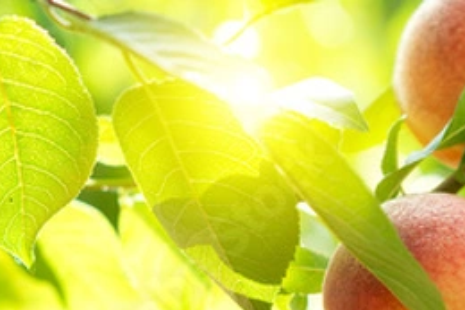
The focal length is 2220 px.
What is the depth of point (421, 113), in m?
0.817
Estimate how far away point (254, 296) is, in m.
0.700
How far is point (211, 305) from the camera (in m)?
0.875
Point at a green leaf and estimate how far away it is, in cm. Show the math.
Position in the image: (210, 189)
Edge pixels: (142, 86), (276, 292)
Apparent size = sqrt((276 - 142)^2 + (292 - 86)^2) = 246 px
Physical size: about 7.6 cm
Depth = focal length * physical size / apparent size = 2220 * 7.6 / 246 = 68.6 cm
